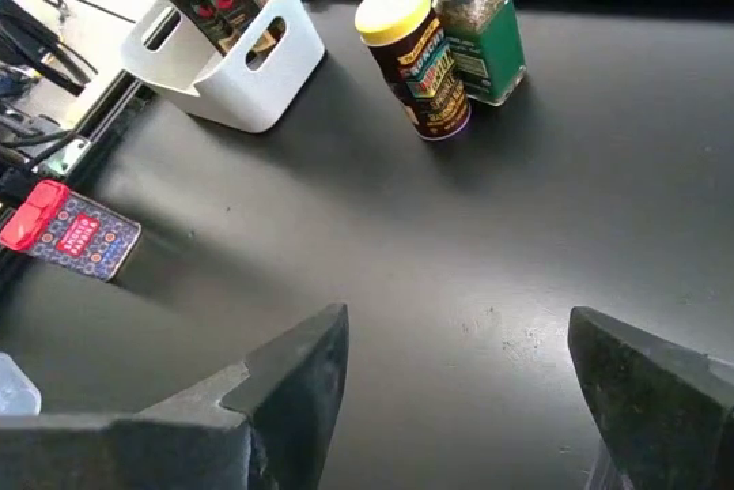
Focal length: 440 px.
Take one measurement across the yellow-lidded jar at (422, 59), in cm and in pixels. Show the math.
Physical size ~ 5.1 cm
Opposite edges: (386, 80), (448, 46)
Size in pixels = sqrt((448 - 386)**2 + (80 - 46)**2) = 71 px
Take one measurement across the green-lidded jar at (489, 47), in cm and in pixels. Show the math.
Physical size ~ 5.3 cm
Opposite edges: (454, 55), (520, 42)
Size in pixels = sqrt((520 - 454)**2 + (55 - 42)**2) = 67 px
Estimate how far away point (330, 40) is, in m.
0.50
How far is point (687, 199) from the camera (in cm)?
27.3
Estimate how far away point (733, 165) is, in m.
0.27
